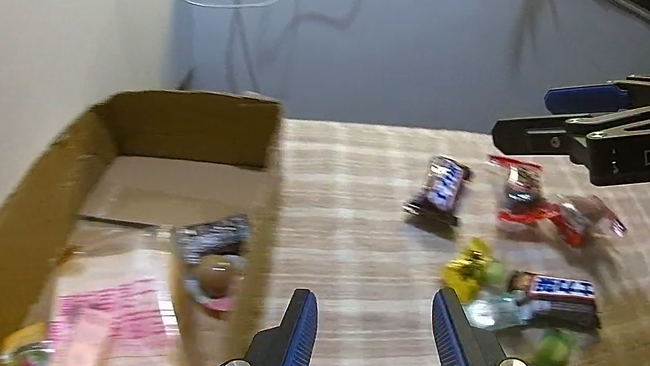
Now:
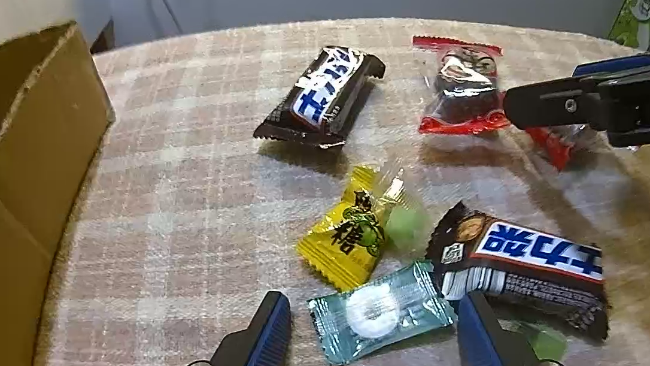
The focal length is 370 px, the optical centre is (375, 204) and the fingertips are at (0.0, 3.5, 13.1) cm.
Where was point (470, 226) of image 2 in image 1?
[523, 279]
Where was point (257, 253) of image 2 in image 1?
[413, 280]
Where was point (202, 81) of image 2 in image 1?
[350, 163]
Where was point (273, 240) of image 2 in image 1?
[421, 273]
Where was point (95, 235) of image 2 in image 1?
[295, 258]
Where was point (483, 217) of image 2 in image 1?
[529, 274]
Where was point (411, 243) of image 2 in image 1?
[498, 280]
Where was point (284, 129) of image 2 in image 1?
[422, 209]
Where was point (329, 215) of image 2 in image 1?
[455, 261]
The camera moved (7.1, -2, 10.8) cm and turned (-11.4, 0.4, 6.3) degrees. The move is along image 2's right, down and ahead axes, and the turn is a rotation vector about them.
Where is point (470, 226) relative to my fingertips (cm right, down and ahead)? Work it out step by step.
Match in image 1: (523, 279)
Lens distortion: too large to triangulate
Estimated depth ≈ 13.6 cm
Right of the camera = (x - centre x) * depth / focal length = (470 - 375) * 13.6 / 370 = 3.5 cm
Down from the camera = (y - centre y) * depth / focal length = (226 - 204) * 13.6 / 370 = 0.8 cm
Offset = (right, down, depth) - fingertips = (3.5, 0.8, 13.6) - (0.0, 3.5, 13.1) = (3.5, -2.7, 0.5) cm
Between the fingers? no
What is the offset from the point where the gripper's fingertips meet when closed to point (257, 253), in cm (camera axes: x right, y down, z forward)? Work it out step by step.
Match in image 1: (413, 280)
Lens distortion: small
Without the rotation = (413, 280) rotated by (11.4, -0.4, -6.3) degrees = (414, 201)
Parallax in x = 414 - 257 = 157 px
Pixels from centre = 414 - 375 = 39 px
Depth = (focal length * move right - pixels from centre * move ahead) / parallax = (370 * 7.1 - 39 * 10.8) / 157 = (2627 - 421.2) / 157 = 2205.8 / 157 = 14.0 cm
Right of the camera ≈ -4.7 cm
Down from the camera ≈ 1.9 cm
Offset = (right, down, depth) - fingertips = (-4.7, 1.9, 14.0) - (0.0, 3.5, 13.1) = (-4.7, -1.6, 0.9) cm
Between the fingers? maybe
